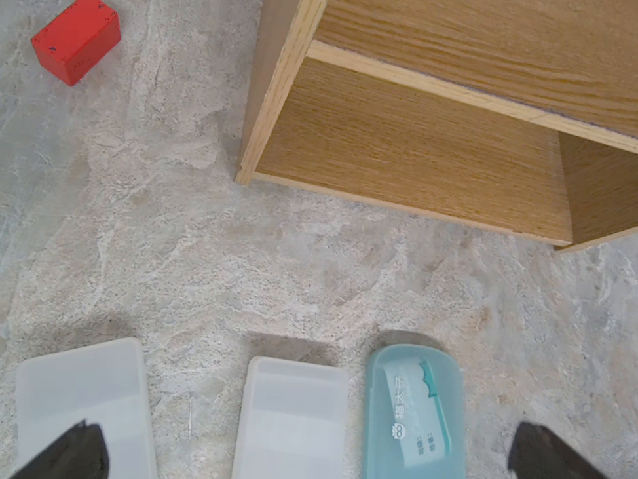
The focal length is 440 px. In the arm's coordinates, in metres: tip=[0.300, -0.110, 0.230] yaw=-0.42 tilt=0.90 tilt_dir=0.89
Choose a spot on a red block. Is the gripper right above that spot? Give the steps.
Red block: at (76, 38)
Where the gripper would land: (209, 399)
Offset right in the picture ≈ -0.114 m
Offset up in the picture ≈ 0.222 m
Picture right, in the arm's axes = (cos(yaw), sin(yaw)) = (cos(-0.42), sin(-0.42)) = (0.913, -0.408)
Picture up, in the arm's axes = (-sin(yaw), cos(yaw)) = (0.408, 0.913)
Move = offset right * picture right + offset up * picture up = -0.114 * (0.913, -0.408) + 0.222 * (0.408, 0.913) = (-0.014, 0.249) m
New position = tip + move = (0.300, -0.110) + (-0.014, 0.249) = (0.286, 0.139) m
Distance to move = sqrt((-0.014)^2 + 0.249^2) = 0.249 m
Lined up (within 0.02 m)? 0.249 >= 0.02, so no
